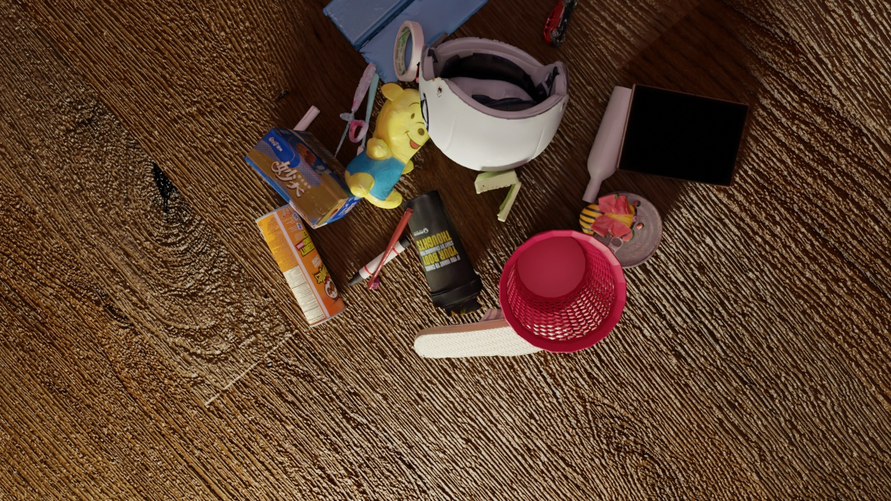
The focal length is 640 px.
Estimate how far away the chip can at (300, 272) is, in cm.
115.7
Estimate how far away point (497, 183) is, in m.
1.008
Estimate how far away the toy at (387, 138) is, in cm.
107.2
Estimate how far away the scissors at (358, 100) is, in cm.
106.6
